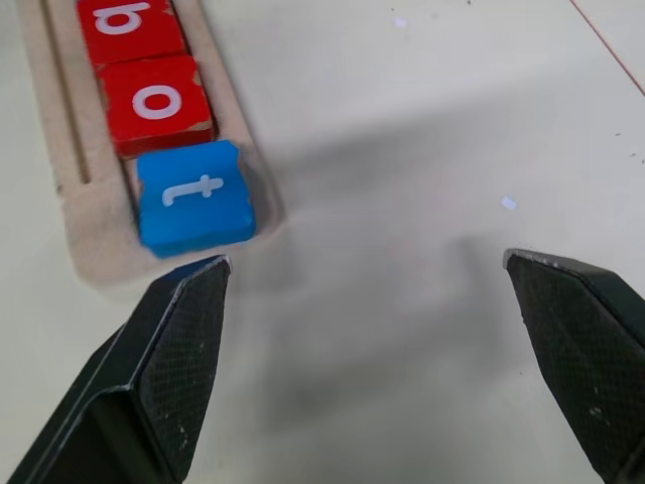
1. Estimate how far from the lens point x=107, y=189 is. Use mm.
119 millimetres
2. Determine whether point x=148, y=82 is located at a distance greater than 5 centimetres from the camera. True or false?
True
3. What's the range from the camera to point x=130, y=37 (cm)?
13.6 centimetres
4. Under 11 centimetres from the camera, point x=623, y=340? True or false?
True
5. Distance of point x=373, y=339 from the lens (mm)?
112 millimetres
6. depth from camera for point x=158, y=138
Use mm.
123 millimetres
